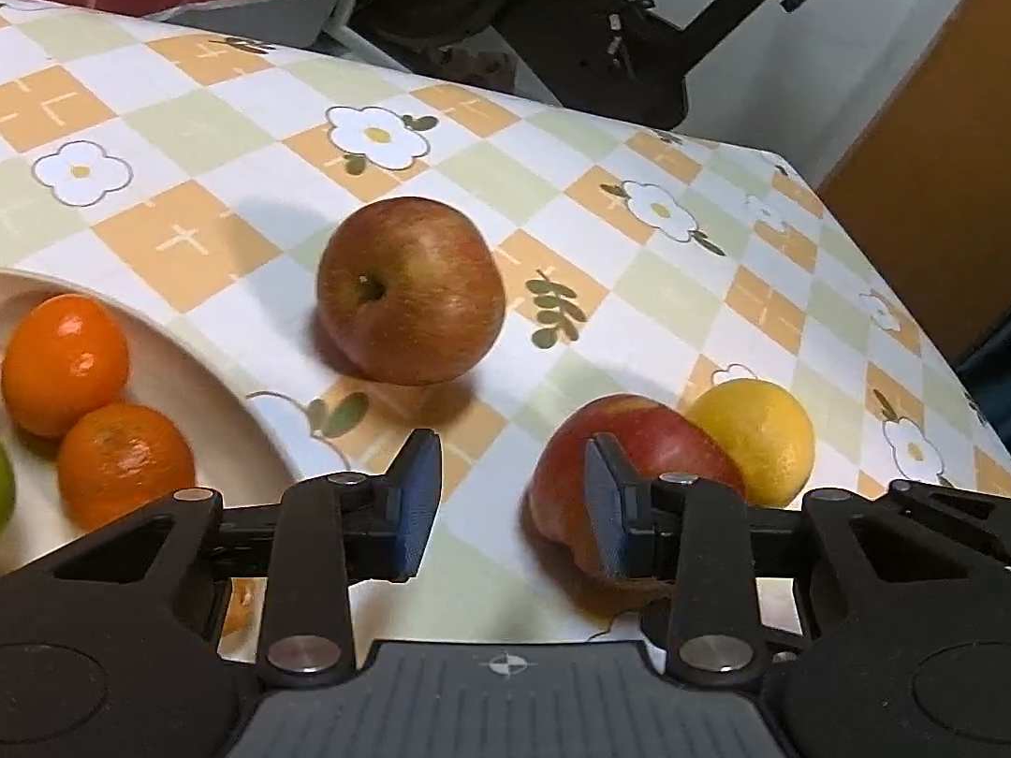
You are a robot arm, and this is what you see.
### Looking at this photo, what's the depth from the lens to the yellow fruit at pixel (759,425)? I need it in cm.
Roughly 23.5 centimeters.

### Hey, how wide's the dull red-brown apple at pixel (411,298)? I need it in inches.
Roughly 2.4 inches.

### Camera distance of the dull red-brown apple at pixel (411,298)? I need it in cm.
Roughly 21.2 centimeters.

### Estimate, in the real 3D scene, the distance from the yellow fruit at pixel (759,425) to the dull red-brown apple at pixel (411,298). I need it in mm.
Roughly 130 millimeters.

